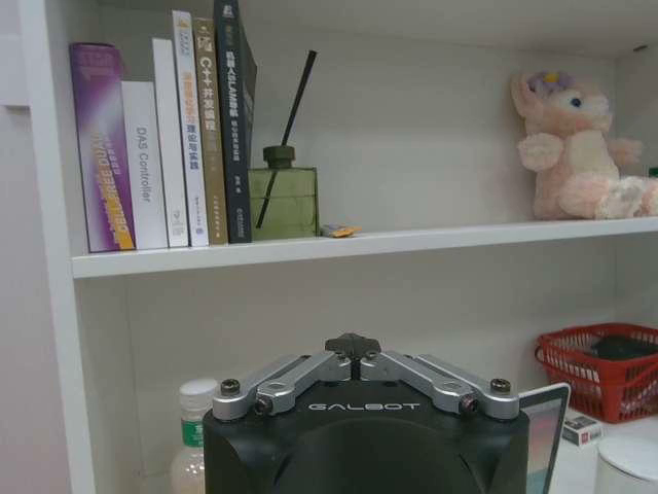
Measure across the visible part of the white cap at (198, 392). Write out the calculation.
Actual size ≈ 3.2 cm
Edges: (197, 380), (200, 410)
Apparent size = sqrt((200 - 197)^2 + (410 - 380)^2) = 30 px
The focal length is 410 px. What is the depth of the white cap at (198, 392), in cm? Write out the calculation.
Depth = focal length * actual size / apparent size = 410 * 3.2 / 30 = 43.7 cm
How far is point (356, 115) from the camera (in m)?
0.67
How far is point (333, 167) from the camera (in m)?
0.67
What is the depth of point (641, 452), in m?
0.44
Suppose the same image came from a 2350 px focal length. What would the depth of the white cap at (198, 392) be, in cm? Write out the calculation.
Depth = focal length * actual size / apparent size = 2350 * 3.2 / 30 = 250.7 cm
